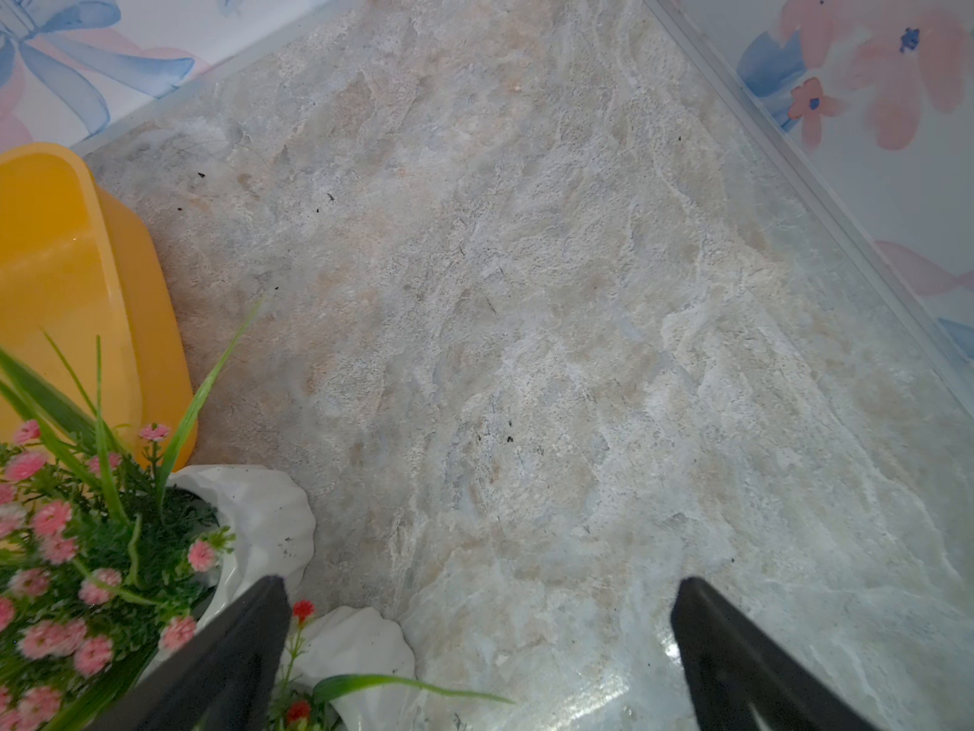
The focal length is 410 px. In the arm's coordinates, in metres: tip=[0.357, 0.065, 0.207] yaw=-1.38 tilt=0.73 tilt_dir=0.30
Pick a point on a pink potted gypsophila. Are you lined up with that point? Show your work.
Pink potted gypsophila: pixel (99, 546)
Spot straight below the gripper: (515, 522)
Error right in the picture ≈ -0.164 m
Error up in the picture ≈ -0.001 m
Picture right, in the arm's axes = (cos(yaw), sin(yaw)) = (cos(-1.38), sin(-1.38)) = (0.190, -0.982)
Picture up, in the arm's axes = (-sin(yaw), cos(yaw)) = (0.982, 0.190)
Move = error right × picture right + error up × picture up = -0.164 × (0.190, -0.982) + (-0.001) × (0.982, 0.190) = (-0.032, 0.161) m
Target = tip + move = (0.357, 0.065) + (-0.032, 0.161) = (0.325, 0.226) m
Distance to move = √((-0.032)² + 0.161²) = 0.164 m
Lined up (within 0.02 m)? 0.164 ≥ 0.02, so no
